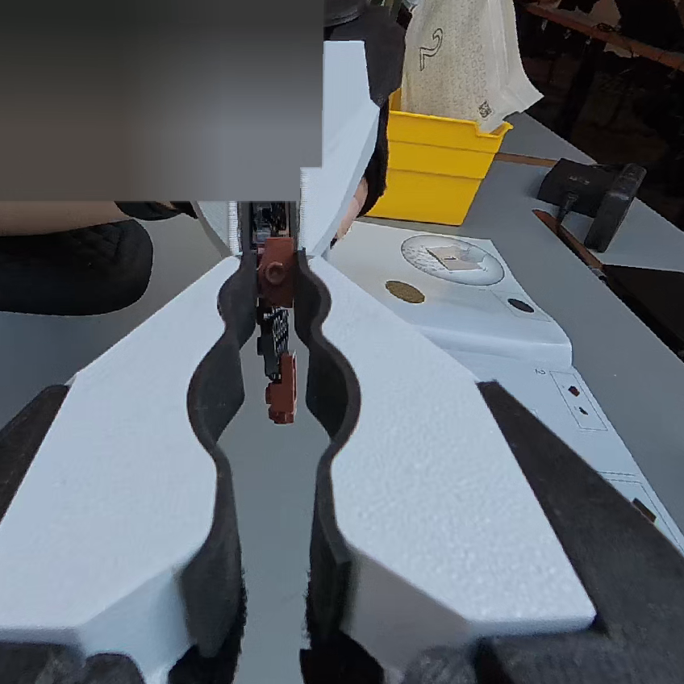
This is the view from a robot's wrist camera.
As seen in the photo, which lies farther from the camera: pixel (560,71) or pixel (533,375)?
Answer: pixel (560,71)
depth from camera for pixel (669,611)
Answer: 7.0 cm
Hey, which is nearer the camera, pixel (531,665) or pixel (105,372)?
Answer: pixel (531,665)
Estimate how far pixel (669,611) lies from pixel (105,372) in the physical scene.
Answer: 7.6 cm
What's the camera's distance to pixel (236,640)?
Answer: 24.7 cm
Along the viewing direction, how far away is pixel (78,471)?
Answer: 7.9 cm
